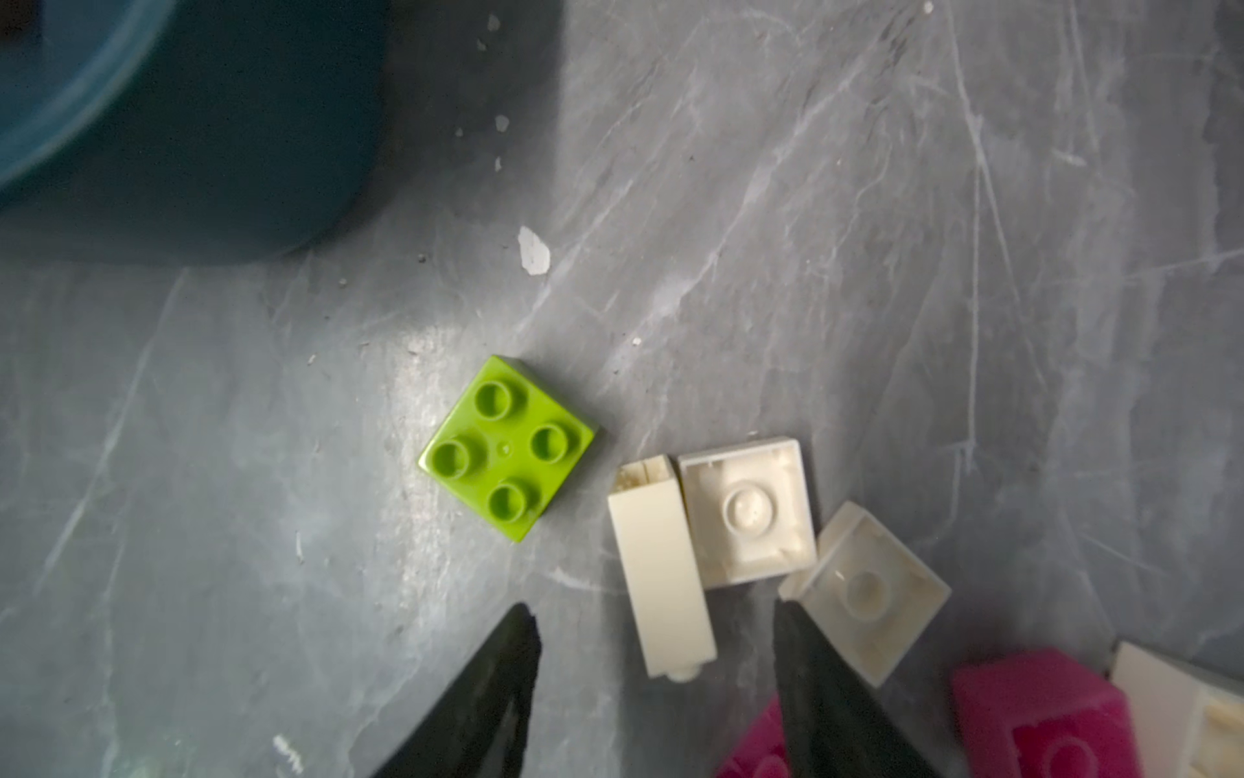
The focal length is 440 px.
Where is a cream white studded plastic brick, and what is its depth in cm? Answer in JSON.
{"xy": [870, 592], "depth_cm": 12.0}
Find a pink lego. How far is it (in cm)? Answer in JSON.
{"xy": [1043, 714], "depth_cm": 10.7}
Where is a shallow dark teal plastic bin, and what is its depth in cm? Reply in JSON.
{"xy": [192, 117], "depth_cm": 7.7}
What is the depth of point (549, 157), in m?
0.127
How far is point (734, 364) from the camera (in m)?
0.128
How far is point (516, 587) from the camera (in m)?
0.125
